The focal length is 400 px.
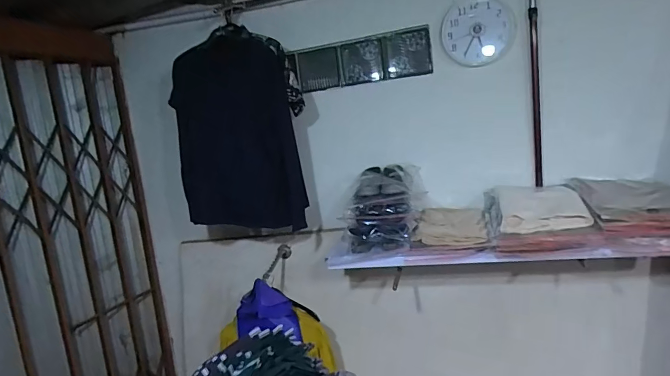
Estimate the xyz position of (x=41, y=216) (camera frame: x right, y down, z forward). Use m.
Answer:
(-1.215, 0.118, 1.655)

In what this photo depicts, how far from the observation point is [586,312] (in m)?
1.478

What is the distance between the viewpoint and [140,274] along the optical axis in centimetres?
207.1

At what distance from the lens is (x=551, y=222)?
1.237 meters

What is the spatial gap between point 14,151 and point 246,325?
3.832 feet

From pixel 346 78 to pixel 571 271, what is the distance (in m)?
1.144

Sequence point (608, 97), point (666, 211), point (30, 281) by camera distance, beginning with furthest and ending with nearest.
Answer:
point (30, 281) > point (608, 97) > point (666, 211)

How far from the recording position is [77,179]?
1.814 meters

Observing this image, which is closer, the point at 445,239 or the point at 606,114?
the point at 445,239

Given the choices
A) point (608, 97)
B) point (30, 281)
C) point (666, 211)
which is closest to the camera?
point (666, 211)

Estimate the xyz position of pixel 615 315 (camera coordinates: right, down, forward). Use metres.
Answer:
(1.004, 0.457, 1.429)

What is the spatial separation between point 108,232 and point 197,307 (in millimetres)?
562

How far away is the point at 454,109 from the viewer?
1610mm

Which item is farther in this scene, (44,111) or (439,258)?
(44,111)

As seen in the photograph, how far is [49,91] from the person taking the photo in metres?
1.745

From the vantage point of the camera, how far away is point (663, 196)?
4.001 feet

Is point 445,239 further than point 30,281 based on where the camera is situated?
No

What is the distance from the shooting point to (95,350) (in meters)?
1.823

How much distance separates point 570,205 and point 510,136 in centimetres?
38.5

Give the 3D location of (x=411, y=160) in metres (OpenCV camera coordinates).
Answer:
(0.328, -0.118, 1.716)

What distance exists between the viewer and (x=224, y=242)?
197.2 cm

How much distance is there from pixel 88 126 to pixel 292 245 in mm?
1106

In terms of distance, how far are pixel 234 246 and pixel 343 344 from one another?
2.284 ft
